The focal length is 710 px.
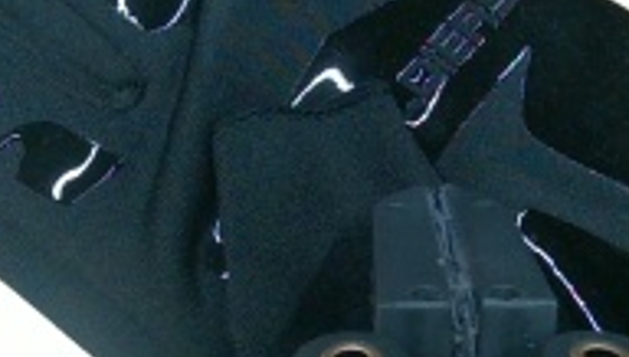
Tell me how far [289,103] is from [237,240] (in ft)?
0.097

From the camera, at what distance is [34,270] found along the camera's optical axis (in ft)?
0.372

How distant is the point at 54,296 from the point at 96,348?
0.012m

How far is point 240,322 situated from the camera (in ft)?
0.355

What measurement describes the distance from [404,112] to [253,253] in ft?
0.129

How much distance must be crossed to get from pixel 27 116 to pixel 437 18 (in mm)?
77

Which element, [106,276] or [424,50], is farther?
[424,50]

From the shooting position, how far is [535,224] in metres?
0.119

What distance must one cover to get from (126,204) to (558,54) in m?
0.085

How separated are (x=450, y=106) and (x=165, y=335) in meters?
0.065

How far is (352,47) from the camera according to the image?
139 mm

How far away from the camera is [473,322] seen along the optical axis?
0.270 feet

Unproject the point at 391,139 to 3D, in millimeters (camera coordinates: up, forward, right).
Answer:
(7, 129, 14)

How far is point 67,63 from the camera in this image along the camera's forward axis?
0.448ft

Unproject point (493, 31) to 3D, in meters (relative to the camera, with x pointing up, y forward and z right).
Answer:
(0.029, 0.140, 0.035)

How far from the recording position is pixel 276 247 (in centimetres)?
11.6

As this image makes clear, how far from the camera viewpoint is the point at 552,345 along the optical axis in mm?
77

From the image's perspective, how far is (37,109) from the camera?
0.130 metres

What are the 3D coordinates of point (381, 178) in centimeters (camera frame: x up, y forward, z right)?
(0.0, 12.5, 1.2)

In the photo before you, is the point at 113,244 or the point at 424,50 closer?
the point at 113,244
